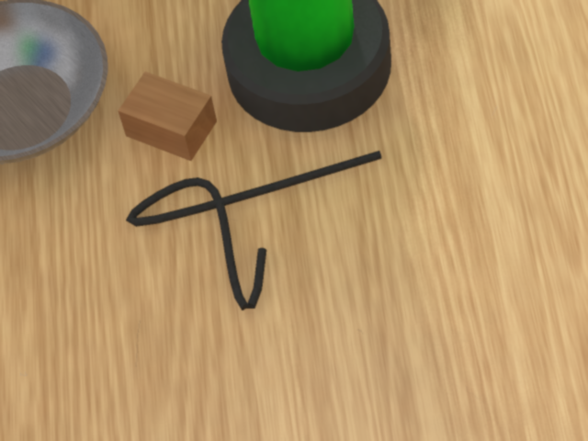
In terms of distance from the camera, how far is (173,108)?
900mm

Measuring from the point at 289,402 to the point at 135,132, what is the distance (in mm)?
197

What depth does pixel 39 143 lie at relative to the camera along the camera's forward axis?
0.922m

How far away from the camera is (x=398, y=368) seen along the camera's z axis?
82.5cm

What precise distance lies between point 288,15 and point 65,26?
0.531 feet

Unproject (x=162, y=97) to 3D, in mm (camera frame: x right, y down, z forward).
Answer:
(-76, -71, 905)

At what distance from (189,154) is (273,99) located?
2.34 inches

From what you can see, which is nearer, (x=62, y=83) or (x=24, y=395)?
(x=24, y=395)

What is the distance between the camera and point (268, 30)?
87.3 centimetres

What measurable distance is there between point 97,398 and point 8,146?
0.582ft

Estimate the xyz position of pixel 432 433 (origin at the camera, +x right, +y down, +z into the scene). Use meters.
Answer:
(0.071, 0.109, 0.803)

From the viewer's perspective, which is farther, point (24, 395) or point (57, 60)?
point (57, 60)

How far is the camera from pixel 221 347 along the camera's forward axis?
842 mm

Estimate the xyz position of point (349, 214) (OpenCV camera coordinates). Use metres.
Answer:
(0.031, -0.003, 0.880)

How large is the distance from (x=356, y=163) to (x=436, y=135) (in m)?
0.051

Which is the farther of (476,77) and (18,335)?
(476,77)

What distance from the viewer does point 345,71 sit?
2.923ft

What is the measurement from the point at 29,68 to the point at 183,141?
0.404ft

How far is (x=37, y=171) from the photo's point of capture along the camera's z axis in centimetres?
91.6

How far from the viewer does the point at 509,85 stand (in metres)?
0.918

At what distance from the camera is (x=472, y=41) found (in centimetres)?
93.9
